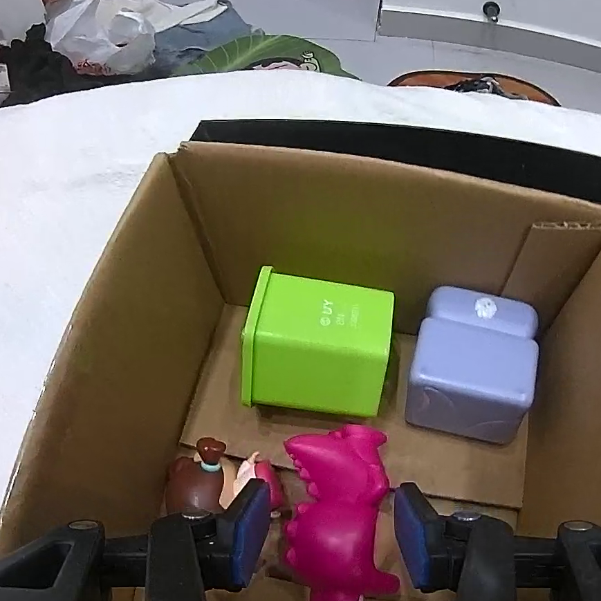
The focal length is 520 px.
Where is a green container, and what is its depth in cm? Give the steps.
Position in the image: (321, 352)
Edge pixels: (241, 334), (390, 352)
Span in the image = √((390 - 241)² + (352 - 334)²) = 150 px
Physical span ≈ 5.2 cm
Depth = focal length × physical span / span in the image = 520 × 5.2 / 150 = 18.0 cm
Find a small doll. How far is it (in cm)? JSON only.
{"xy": [207, 483], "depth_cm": 18.3}
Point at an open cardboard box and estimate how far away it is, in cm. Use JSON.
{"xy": [580, 355], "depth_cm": 16.2}
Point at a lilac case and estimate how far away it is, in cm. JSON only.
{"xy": [473, 369], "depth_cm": 17.7}
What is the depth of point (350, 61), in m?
1.084
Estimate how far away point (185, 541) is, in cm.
8.5
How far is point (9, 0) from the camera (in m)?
1.057
